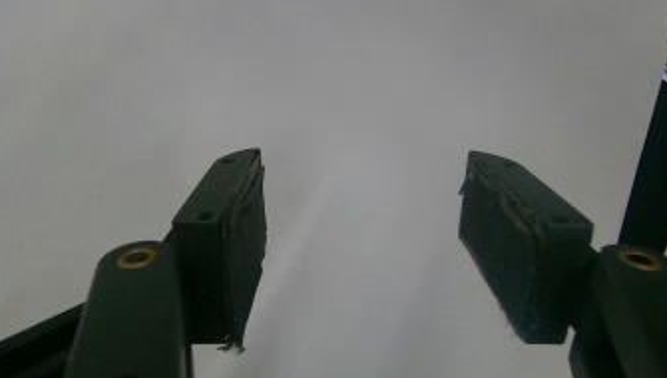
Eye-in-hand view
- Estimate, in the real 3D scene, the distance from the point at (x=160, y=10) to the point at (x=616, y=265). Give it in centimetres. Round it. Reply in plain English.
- About 20 cm apart.
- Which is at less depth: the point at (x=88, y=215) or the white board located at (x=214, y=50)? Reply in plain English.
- Pretty sure it's the point at (x=88, y=215).
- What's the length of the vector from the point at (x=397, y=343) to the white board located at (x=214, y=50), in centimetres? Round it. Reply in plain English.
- Approximately 15 cm.
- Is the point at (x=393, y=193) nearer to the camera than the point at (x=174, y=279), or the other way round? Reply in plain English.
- The point at (x=174, y=279) is closer.
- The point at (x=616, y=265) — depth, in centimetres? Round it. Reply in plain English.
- It's roughly 7 cm from the lens.
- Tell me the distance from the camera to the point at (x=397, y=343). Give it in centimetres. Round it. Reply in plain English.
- Approximately 17 cm.
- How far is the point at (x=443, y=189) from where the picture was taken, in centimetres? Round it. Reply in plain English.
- Looks like 20 cm.
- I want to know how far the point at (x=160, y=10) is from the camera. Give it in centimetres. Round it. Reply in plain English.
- 20 cm from the camera.
